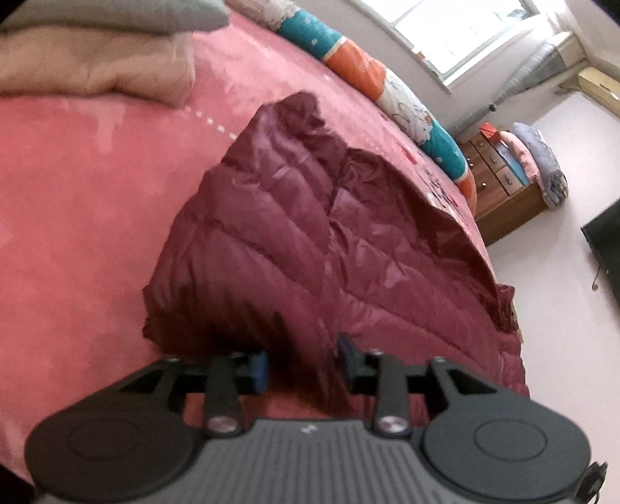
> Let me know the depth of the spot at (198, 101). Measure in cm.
30.3 cm.
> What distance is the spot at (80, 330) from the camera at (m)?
0.128 m.
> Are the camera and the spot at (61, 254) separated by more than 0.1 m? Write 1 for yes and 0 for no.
1
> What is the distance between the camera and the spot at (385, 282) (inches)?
8.4 in.
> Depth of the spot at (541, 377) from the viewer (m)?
1.075 m.
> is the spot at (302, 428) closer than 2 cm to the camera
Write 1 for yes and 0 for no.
0
